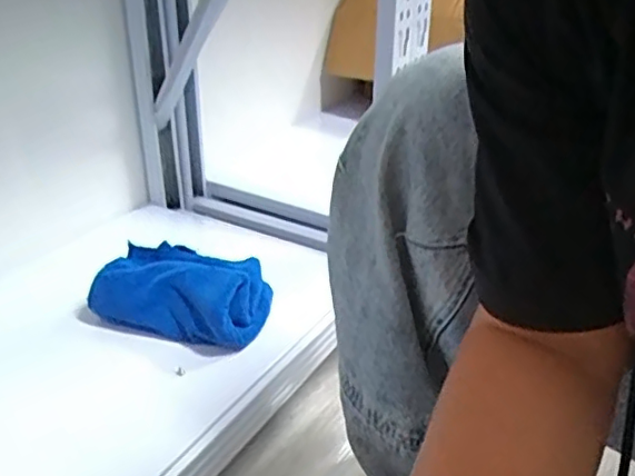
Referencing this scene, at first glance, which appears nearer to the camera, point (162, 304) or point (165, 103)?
point (162, 304)

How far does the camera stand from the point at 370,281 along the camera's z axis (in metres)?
0.456

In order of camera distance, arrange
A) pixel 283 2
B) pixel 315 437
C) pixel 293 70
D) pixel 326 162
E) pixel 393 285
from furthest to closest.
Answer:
pixel 326 162
pixel 293 70
pixel 283 2
pixel 315 437
pixel 393 285

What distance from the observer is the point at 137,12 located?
0.865 m

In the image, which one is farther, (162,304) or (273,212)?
(273,212)

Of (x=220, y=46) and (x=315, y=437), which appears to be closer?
(x=315, y=437)

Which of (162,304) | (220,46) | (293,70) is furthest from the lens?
(293,70)

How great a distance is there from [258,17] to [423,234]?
76.6 cm

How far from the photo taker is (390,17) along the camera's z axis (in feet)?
2.253

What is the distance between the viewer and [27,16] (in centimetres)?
58.2

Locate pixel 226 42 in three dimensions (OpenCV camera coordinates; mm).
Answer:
(-136, -292, 984)

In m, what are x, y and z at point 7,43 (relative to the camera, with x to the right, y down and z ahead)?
(-0.272, -0.170, 0.578)

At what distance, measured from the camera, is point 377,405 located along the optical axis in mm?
493

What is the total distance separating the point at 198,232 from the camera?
1.015 metres

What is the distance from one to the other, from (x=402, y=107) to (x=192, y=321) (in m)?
0.374

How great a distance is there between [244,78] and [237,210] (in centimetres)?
22.1

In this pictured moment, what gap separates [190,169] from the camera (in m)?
1.029

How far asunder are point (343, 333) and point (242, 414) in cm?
16.9

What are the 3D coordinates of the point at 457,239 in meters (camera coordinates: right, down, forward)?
(0.087, 0.001, 0.408)

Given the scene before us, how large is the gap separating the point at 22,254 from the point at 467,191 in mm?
637

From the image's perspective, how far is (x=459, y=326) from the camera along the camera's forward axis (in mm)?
429

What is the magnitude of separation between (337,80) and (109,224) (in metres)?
0.657

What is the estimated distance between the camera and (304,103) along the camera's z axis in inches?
52.40
